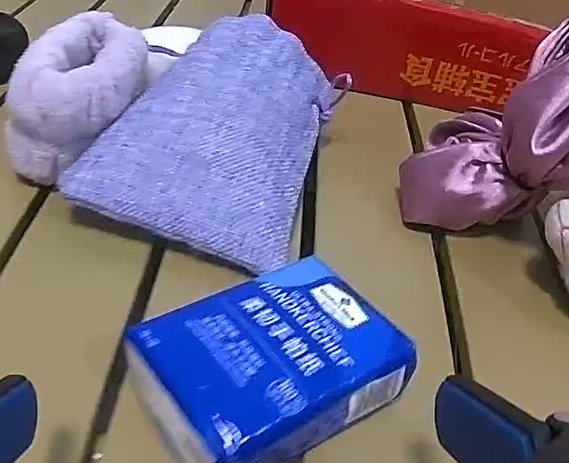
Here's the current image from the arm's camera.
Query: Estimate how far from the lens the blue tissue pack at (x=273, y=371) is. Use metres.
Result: 0.174 metres
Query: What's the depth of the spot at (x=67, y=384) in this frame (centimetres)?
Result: 19.0 centimetres
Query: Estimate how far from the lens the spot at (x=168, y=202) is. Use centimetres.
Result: 23.9 centimetres
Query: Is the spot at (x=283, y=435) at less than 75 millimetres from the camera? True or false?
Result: false
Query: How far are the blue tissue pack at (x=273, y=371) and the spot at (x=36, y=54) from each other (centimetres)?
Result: 17.2 centimetres
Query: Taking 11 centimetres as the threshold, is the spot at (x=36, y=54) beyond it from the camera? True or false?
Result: true
